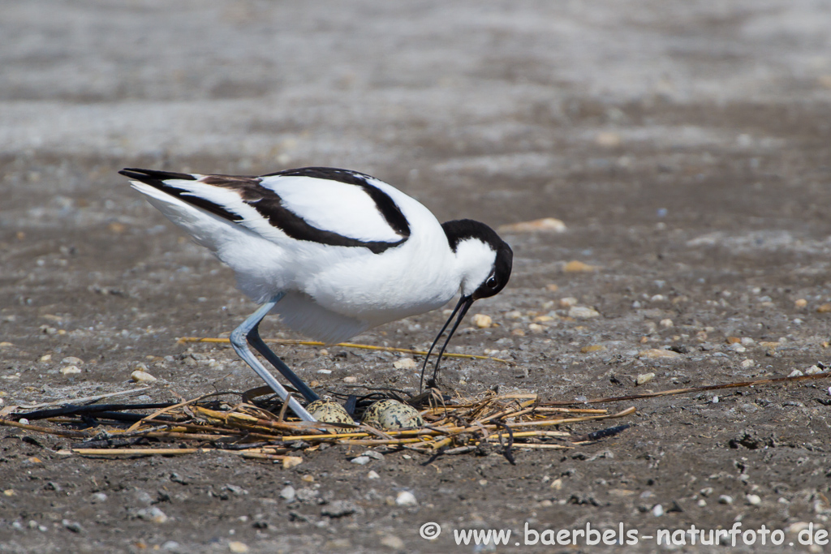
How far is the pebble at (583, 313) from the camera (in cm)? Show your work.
Edges: (568, 311), (599, 314)
Physical size: about 21.3 cm
Size in the image = sqrt((599 - 568)^2 + (314 - 311)^2) = 31 px
Focal length: about 1620 px
Distance from the camera = focal length * physical size / size in the image = 1620 * 21.3 / 31 = 1113.1 cm
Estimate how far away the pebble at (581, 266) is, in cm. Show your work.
Edges: (562, 267), (597, 267)
Physical size: about 26.4 cm
Size in the image = 597 - 562 = 35 px
Distance from the camera = focal length * physical size / size in the image = 1620 * 26.4 / 35 = 1221.9 cm
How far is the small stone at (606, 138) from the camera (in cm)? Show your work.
Edges: (595, 139), (620, 139)
Physical size: about 29.4 cm
Size in the image = 620 - 595 = 25 px
Distance from the camera = focal length * physical size / size in the image = 1620 * 29.4 / 25 = 1905.1 cm
